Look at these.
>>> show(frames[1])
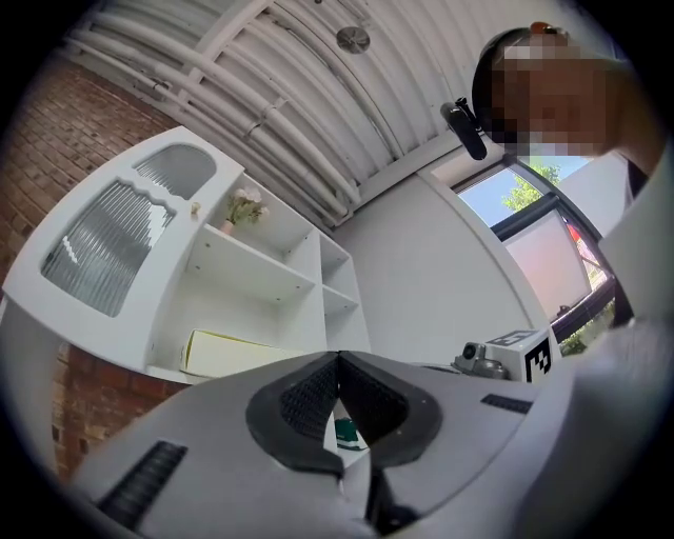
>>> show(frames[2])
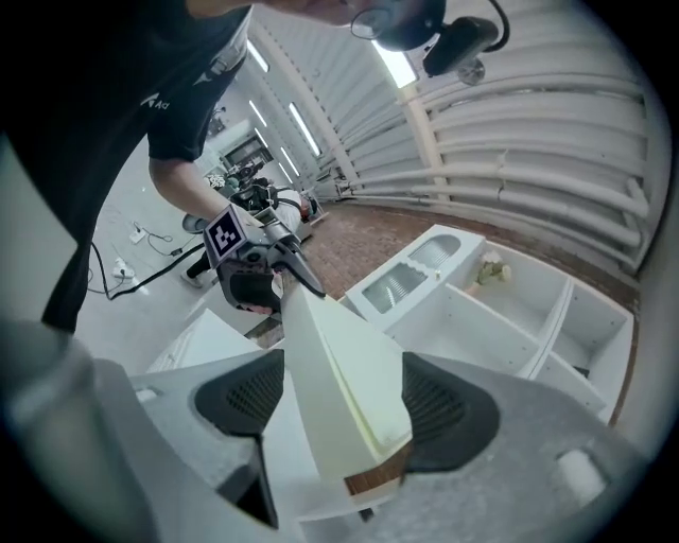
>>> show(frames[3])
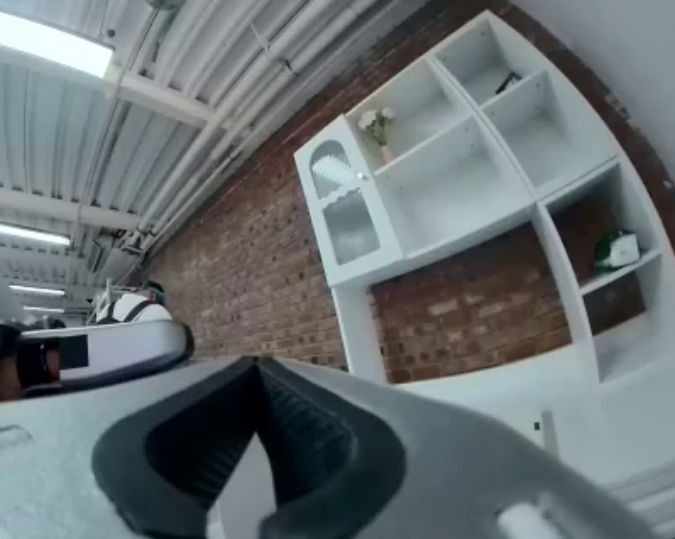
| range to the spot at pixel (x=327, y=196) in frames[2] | 165.5 in |
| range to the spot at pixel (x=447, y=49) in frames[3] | 30.4 in |
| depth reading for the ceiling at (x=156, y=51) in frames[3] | 40.8 in |
